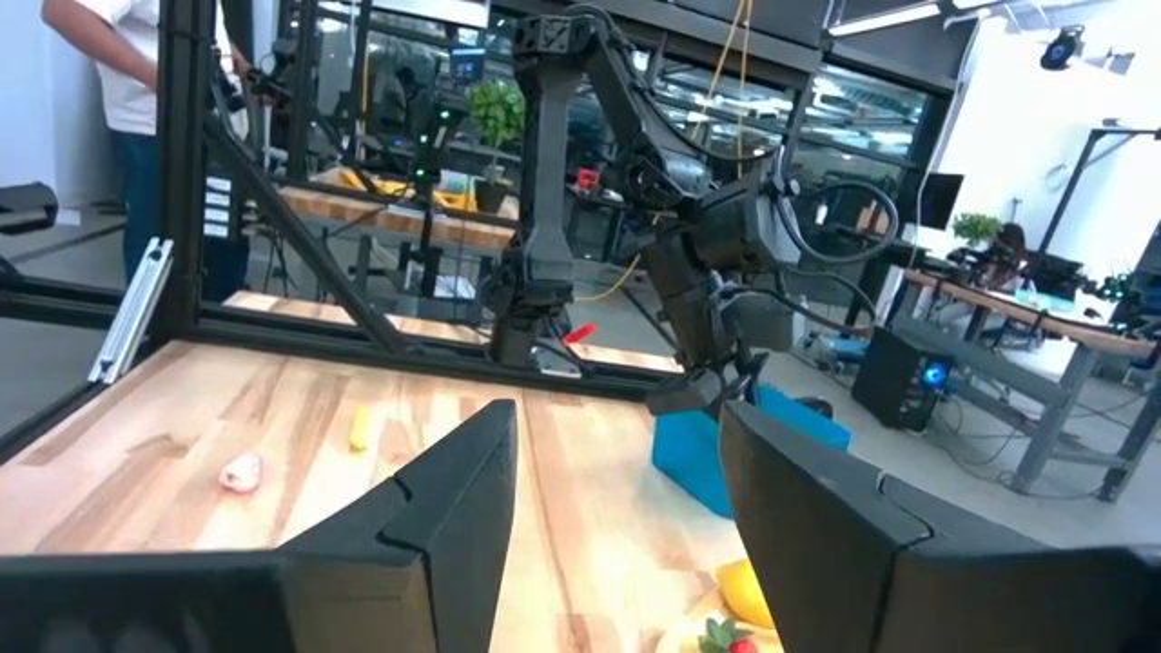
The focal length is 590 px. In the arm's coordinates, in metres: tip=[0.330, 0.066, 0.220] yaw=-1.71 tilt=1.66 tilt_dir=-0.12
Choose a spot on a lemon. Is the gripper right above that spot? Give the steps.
Lemon: pixel (739, 588)
Where the gripper would land: below the picture
Gap right in the picture ~ 0.147 m
Gap up in the picture ~ 0.240 m
Picture right, in the arm's axes = (cos(yaw), sin(yaw)) = (cos(-1.71), sin(-1.71)) = (-0.139, -0.990)
Picture up, in the arm's axes = (-sin(yaw), cos(yaw)) = (0.990, -0.139)
Move = gap right * picture right + gap up * picture up = 0.147 * (-0.139, -0.990) + 0.240 * (0.990, -0.139) = (0.217, -0.179) m
Target = tip + move = (0.330, 0.066) + (0.217, -0.179) = (0.547, -0.113) m
Distance to move = sqrt(0.217**2 + (-0.179)**2) = 0.281 m
Lined up (within 0.02 m)? 0.281 >= 0.02, so no
